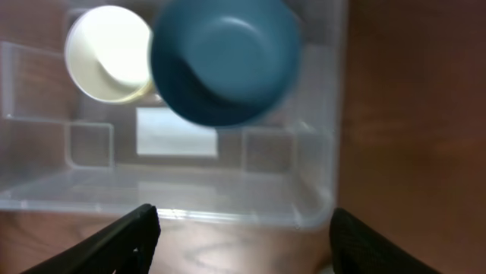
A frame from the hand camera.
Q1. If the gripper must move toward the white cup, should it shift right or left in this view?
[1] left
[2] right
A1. 1

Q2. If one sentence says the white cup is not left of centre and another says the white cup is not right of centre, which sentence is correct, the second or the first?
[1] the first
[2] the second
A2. 2

